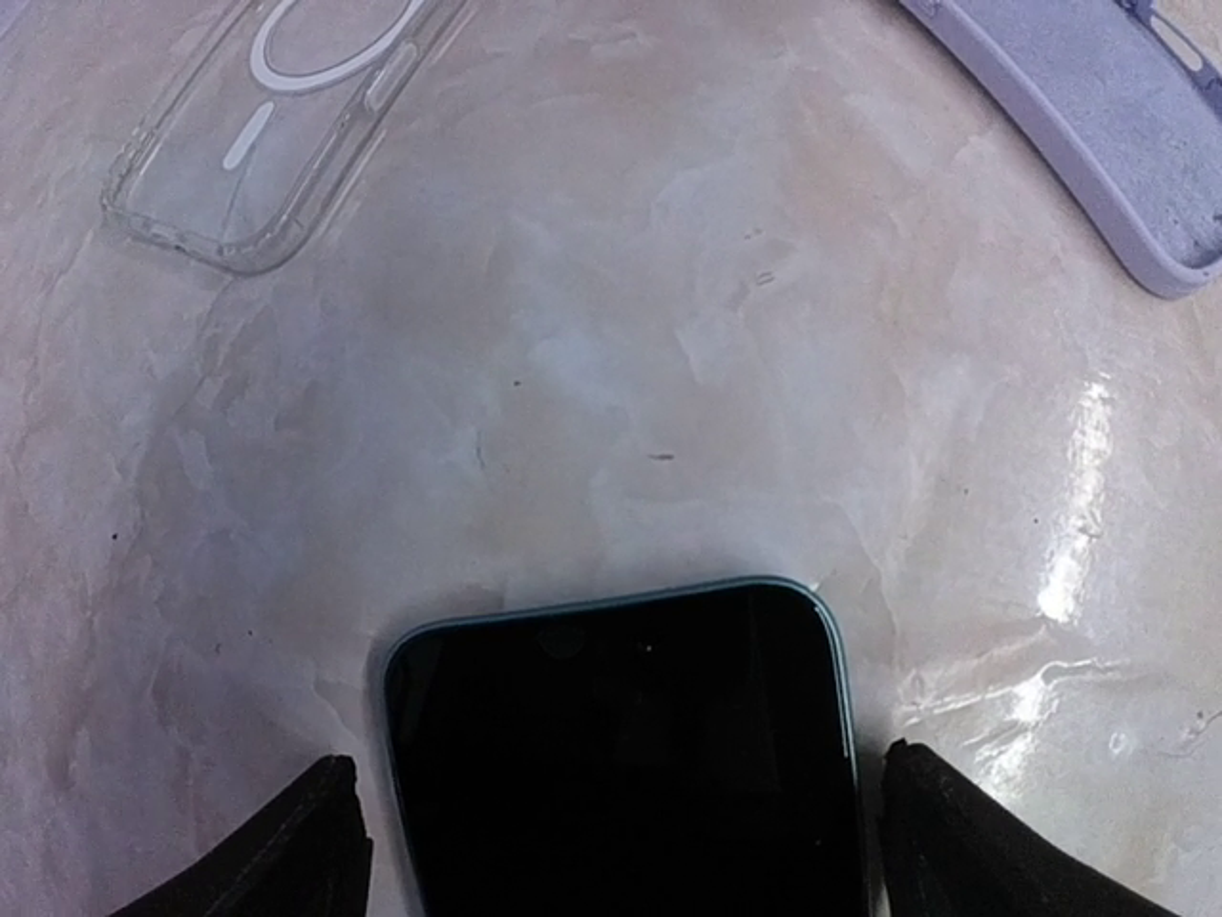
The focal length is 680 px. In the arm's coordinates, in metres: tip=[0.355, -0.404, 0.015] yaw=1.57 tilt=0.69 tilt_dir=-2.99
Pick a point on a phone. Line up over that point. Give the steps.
Phone: pixel (625, 755)
Where the gripper would land: (621, 792)
Error right in the picture ~ 0.001 m
Error up in the picture ~ 0.007 m
Picture right, in the arm's axes = (cos(yaw), sin(yaw)) = (cos(1.57), sin(1.57)) = (0.001, 1.000)
Picture up, in the arm's axes = (-sin(yaw), cos(yaw)) = (-1.000, 0.001)
Move = error right * picture right + error up * picture up = 0.001 * (0.001, 1.000) + 0.007 * (-1.000, 0.001) = (-0.007, 0.001) m
Goal = tip + move = (0.355, -0.404) + (-0.007, 0.001) = (0.348, -0.403) m
Distance to move = sqrt((-0.007)**2 + 0.001**2) = 0.007 m
Lined up to begin with (within 0.02 m)? 0.007 < 0.02, so yes
